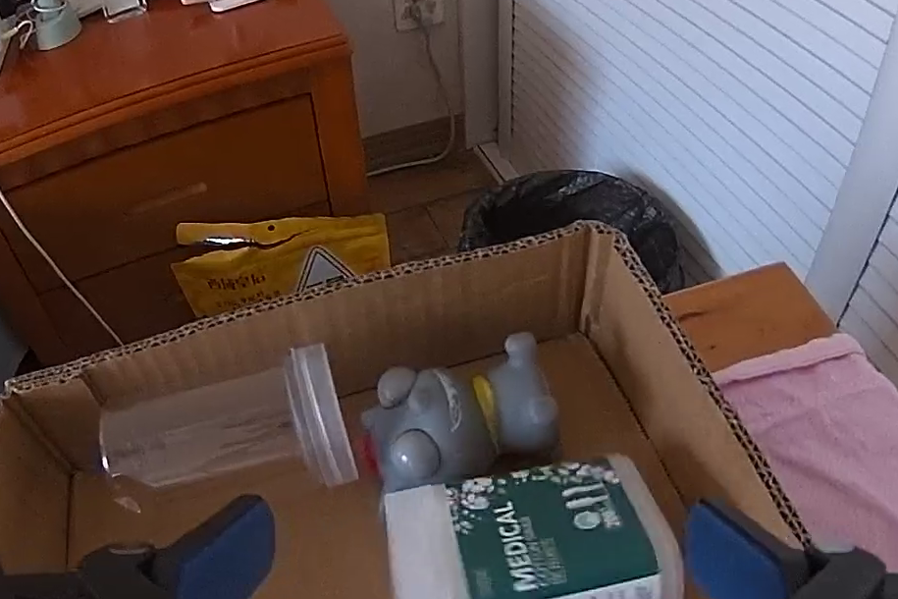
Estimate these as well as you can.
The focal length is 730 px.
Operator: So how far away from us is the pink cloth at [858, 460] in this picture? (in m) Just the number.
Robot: 0.289
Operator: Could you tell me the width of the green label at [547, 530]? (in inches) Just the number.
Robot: 2.1
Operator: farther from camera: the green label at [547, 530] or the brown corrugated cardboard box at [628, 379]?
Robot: brown corrugated cardboard box
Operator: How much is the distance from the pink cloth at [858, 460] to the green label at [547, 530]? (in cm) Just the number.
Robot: 16.5
